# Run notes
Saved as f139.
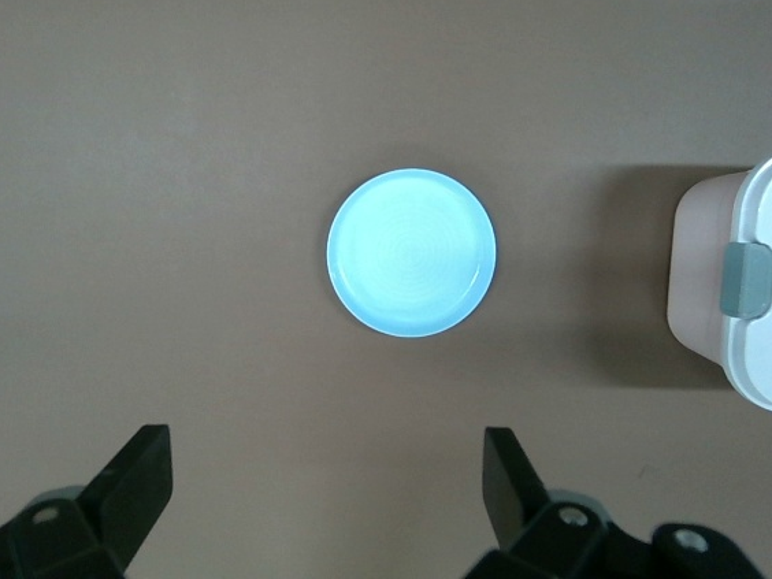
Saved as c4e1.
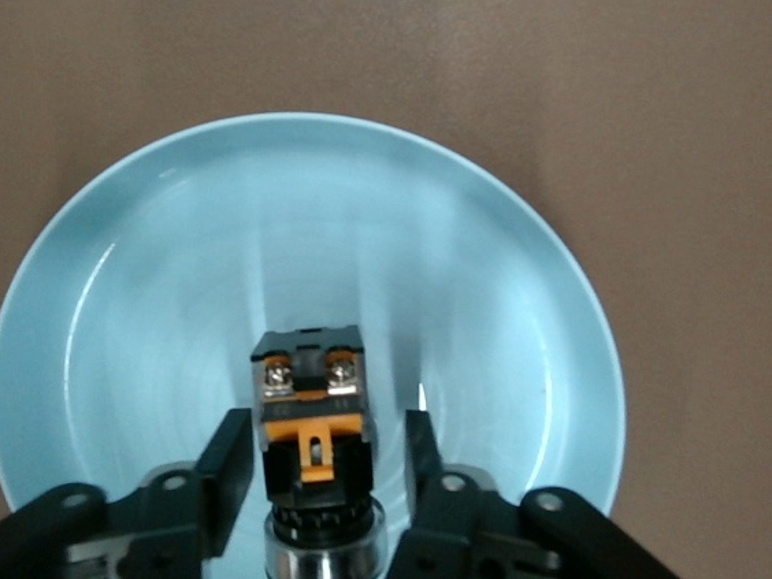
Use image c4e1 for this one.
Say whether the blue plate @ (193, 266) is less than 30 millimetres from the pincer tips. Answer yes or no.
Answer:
no
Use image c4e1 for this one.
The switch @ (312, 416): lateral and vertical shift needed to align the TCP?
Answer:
left 2 millimetres and up 24 millimetres
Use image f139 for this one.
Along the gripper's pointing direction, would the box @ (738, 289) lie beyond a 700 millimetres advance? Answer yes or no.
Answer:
no
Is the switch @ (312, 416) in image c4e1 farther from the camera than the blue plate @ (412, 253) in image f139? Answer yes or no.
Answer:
no
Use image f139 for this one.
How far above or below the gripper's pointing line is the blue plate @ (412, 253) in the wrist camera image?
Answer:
up 27 millimetres
